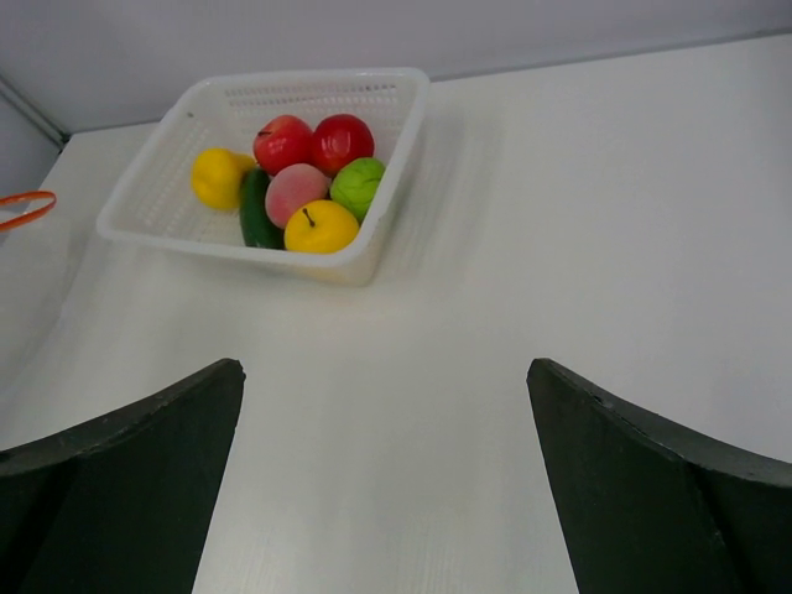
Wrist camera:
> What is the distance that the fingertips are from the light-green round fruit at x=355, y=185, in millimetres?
396mm
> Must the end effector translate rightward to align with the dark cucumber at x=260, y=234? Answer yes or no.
No
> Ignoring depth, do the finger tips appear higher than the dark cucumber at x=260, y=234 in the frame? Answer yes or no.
No
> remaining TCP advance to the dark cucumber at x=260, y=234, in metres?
0.331m
